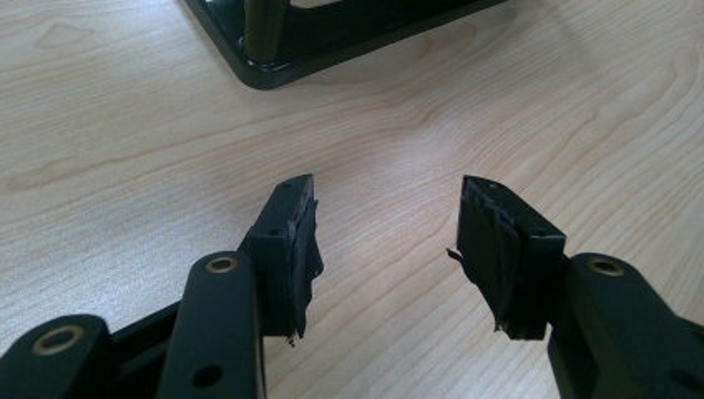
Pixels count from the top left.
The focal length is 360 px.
At what distance from the camera does pixel 148,155 appear?
The distance from the camera to pixel 148,155 is 0.143m.

Tell me the distance between the camera and pixel 376,344.
The camera is separated from pixel 376,344 by 0.143m.

How far does pixel 55,80 lie from the point of view of this shot?
The distance between the lens and pixel 55,80 is 0.143m.

How far from the camera would you say pixel 354,218 is?
The depth of pixel 354,218 is 0.161m.

Find the distance between pixel 291,215 and pixel 55,80.
As the crow flies, pixel 291,215 to pixel 55,80 is 0.131m.

Estimate, in the real 3D scene, the distance from pixel 376,344 to pixel 55,130.
Measured point to point, pixel 376,344 and pixel 55,130 are 0.148m apart.

At what distance from the camera does pixel 55,130 appear?
Pixel 55,130 has a depth from the camera of 0.136m.

